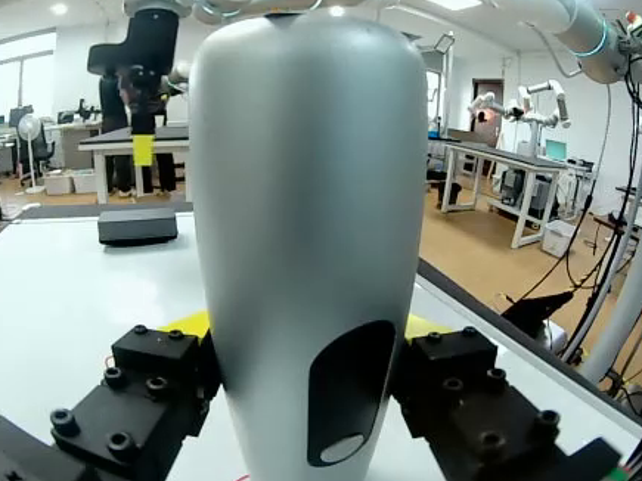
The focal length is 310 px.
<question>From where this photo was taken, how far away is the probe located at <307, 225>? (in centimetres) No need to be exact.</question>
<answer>6</answer>
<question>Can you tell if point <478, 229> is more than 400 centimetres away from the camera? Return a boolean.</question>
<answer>False</answer>
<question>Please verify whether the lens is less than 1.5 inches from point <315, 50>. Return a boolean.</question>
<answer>False</answer>
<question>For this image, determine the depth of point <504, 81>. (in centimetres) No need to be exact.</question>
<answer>464</answer>
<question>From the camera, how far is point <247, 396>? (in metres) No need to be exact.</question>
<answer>0.08</answer>
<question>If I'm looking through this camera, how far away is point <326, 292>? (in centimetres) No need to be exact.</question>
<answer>7</answer>
